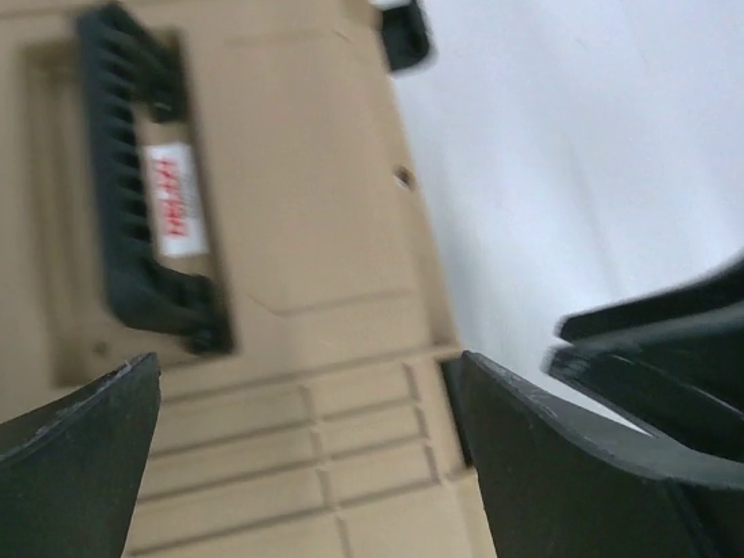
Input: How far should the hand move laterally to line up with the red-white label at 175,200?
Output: 68 mm to the left
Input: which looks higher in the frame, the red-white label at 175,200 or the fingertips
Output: the red-white label at 175,200
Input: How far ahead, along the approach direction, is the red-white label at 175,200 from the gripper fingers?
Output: 131 mm
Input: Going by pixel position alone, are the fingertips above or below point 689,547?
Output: above
